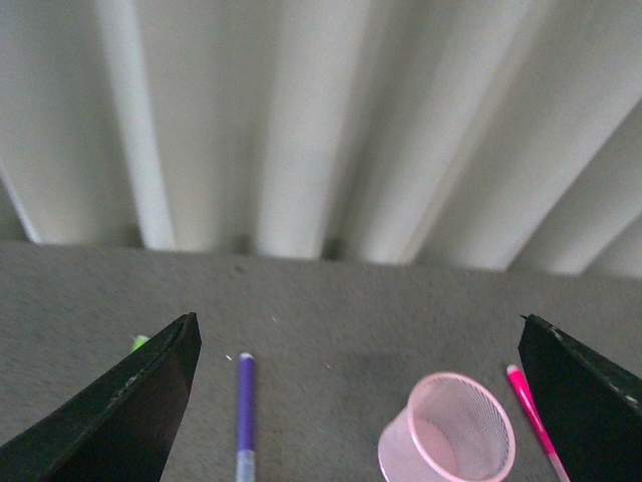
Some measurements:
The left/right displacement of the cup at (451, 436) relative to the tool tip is 10.9 cm right.
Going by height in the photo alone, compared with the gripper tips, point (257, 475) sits lower.
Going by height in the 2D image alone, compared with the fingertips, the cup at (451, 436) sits lower.
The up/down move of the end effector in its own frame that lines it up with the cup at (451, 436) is 25.7 cm down.
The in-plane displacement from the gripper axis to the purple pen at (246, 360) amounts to 8.4 cm left and 23.2 cm down.
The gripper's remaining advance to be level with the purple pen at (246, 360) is 21.5 cm.
